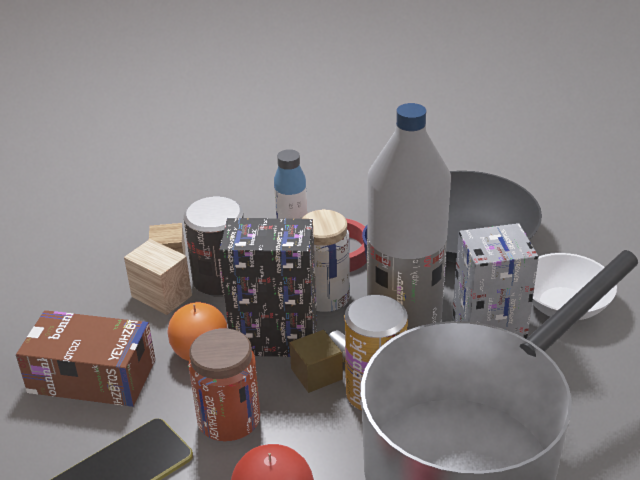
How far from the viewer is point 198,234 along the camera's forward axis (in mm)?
1146

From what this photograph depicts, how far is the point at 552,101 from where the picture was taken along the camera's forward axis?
5.224 ft

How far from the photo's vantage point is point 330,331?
1147 mm

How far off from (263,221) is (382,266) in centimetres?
14.6

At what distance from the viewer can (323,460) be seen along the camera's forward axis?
98.7 cm

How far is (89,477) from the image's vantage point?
96.8 centimetres

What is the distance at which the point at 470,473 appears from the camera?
32.50 inches

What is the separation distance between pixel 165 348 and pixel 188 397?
8.9 cm

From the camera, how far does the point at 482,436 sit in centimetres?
100.2

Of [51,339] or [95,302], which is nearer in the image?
[51,339]

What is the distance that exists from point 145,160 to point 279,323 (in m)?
0.506

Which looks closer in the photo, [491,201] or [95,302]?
[95,302]

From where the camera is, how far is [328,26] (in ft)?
6.106

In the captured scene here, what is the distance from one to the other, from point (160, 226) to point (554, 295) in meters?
0.521

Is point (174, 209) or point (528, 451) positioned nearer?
point (528, 451)

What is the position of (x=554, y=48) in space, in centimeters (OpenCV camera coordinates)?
(43.7, -35.7, 175.4)

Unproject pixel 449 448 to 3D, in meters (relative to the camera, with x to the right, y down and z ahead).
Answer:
(0.136, 0.219, 0.990)
